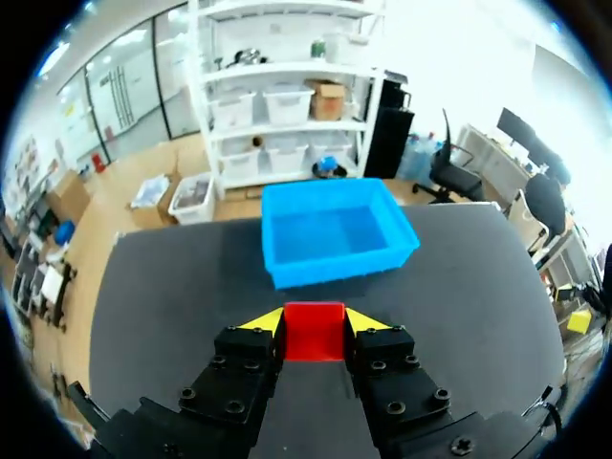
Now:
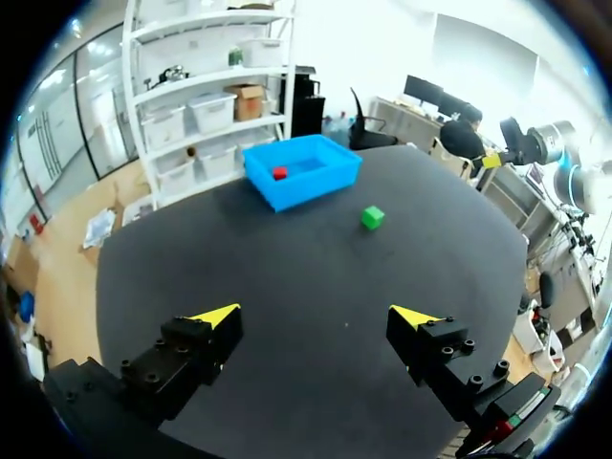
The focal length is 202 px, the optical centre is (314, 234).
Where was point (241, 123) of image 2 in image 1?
[316, 123]
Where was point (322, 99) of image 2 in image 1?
[411, 115]
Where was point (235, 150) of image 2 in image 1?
[306, 149]
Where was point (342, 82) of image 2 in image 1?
[435, 101]
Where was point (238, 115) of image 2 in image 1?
[314, 113]
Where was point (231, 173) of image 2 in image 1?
[299, 172]
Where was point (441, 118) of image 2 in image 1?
[530, 166]
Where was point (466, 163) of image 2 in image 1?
[543, 230]
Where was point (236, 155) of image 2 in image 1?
[307, 154]
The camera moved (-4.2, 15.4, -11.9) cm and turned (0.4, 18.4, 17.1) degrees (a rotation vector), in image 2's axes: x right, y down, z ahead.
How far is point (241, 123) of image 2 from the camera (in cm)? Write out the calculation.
Same point in image 1: (316, 123)
Lens distortion: too large to triangulate
Depth by eye ~ 119.3 cm
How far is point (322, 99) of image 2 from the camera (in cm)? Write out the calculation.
Same point in image 1: (411, 115)
Lens distortion: too large to triangulate
Depth by eye ~ 154.5 cm
